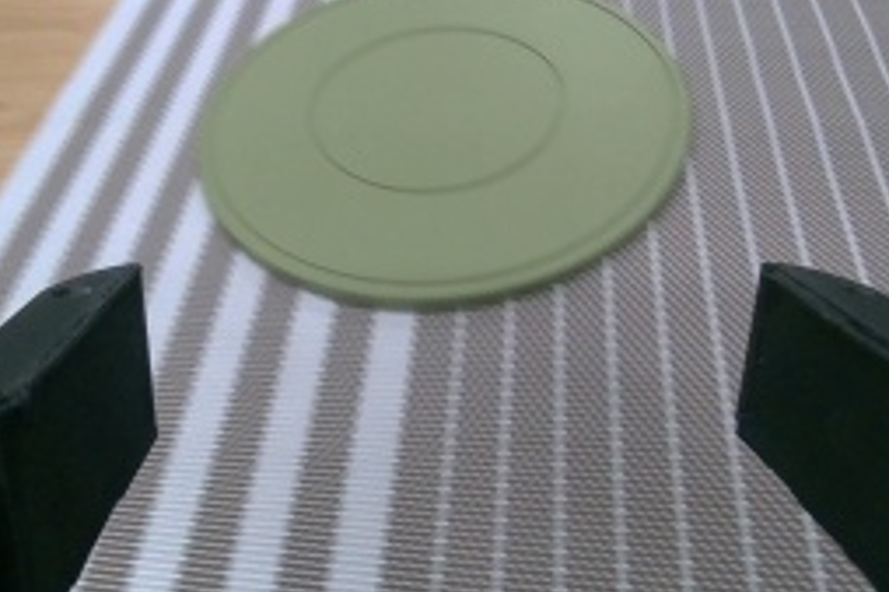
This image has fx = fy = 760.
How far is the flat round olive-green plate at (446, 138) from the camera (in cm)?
24.4
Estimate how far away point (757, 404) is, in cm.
9.0
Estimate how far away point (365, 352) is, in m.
0.201
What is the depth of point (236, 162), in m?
0.248
